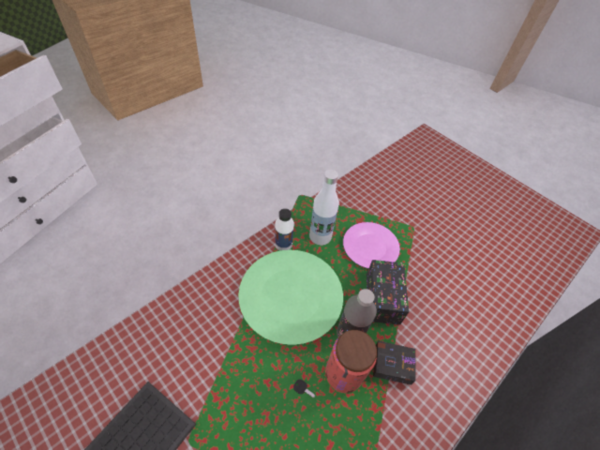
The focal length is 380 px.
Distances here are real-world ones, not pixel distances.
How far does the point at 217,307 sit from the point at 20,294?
3.876 feet

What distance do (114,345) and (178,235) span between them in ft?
3.33

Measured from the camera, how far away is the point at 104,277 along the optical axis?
5.308ft

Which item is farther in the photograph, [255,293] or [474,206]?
[474,206]

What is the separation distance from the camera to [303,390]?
2.507 ft

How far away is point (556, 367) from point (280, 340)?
2.681ft

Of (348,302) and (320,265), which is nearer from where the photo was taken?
(348,302)

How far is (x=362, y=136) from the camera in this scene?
231.8 cm

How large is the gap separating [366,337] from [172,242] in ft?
4.22

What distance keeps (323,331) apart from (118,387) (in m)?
0.43

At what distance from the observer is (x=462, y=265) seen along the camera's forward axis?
0.98m

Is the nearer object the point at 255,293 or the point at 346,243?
the point at 255,293

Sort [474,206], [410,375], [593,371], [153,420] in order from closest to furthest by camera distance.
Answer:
[153,420] → [410,375] → [593,371] → [474,206]

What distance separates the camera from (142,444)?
67.7 centimetres

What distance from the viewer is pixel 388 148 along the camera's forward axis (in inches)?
49.39

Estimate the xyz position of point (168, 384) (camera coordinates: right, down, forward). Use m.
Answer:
(-0.267, 0.323, 0.760)

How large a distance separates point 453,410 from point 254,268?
0.53 meters

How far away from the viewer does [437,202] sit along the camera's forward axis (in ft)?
3.66

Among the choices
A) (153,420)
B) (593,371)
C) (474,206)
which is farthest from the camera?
(474,206)

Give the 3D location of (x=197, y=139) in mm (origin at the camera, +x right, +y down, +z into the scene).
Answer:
(-603, -504, 2206)

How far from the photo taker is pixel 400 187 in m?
1.15

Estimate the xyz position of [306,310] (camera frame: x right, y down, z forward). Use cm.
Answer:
(1.4, 19.9, 87.1)

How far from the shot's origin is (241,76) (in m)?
2.64
